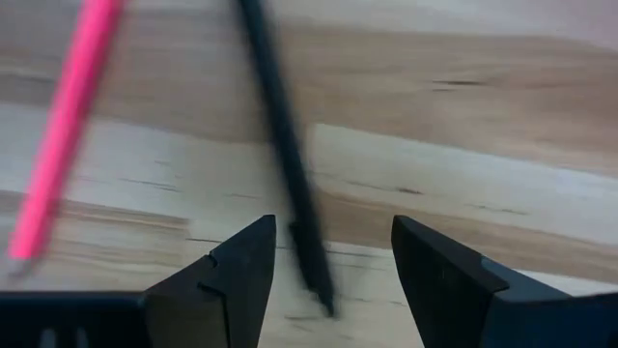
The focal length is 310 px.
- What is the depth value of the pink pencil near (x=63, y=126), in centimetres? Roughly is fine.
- 11 cm
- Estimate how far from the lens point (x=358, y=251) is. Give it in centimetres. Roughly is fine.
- 13 cm
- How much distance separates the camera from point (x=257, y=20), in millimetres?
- 103 mm
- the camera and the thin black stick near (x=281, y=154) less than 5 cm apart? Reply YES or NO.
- NO
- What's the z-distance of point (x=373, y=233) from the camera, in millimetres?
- 125 mm
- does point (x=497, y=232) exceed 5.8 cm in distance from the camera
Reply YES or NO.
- YES
